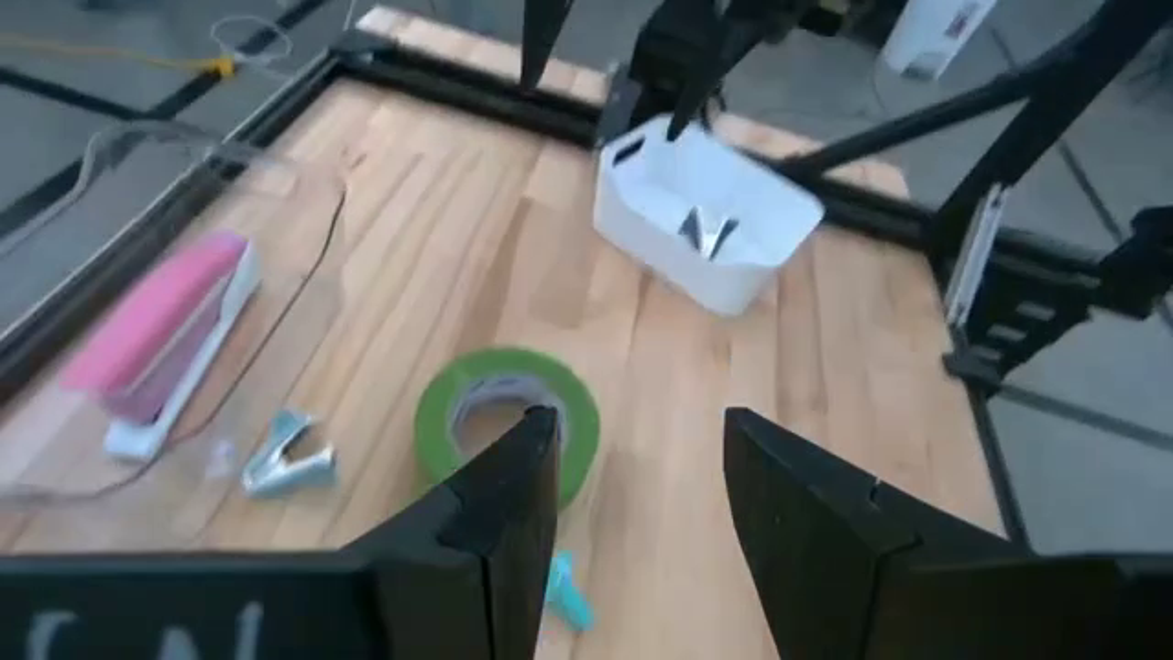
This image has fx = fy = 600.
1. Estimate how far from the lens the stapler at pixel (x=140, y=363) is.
339 millimetres
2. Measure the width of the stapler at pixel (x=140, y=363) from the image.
73 millimetres
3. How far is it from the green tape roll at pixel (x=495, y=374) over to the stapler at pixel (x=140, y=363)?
209 millimetres
